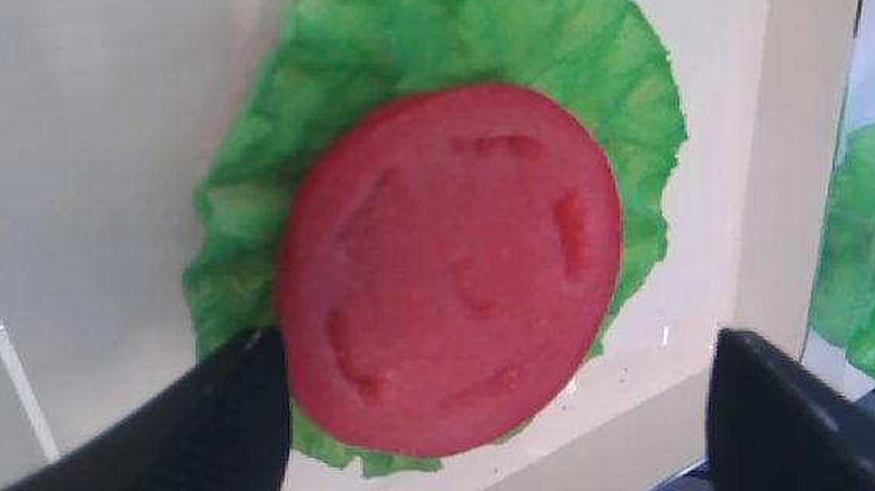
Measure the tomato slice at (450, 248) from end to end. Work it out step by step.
Physical size ~ 7.9 cm
Edge pixels: (450, 89), (450, 455)
Size in pixels = 455 - 89 = 366 px
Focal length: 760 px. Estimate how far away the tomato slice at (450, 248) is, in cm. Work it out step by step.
Depth = focal length * physical size / size in pixels = 760 * 7.9 / 366 = 16.4 cm
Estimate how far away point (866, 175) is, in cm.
27.9
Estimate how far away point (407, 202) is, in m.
0.144
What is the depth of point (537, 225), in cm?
16.3
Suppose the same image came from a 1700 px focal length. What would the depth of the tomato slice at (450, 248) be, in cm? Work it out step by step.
Depth = focal length * physical size / size in pixels = 1700 * 7.9 / 366 = 36.7 cm
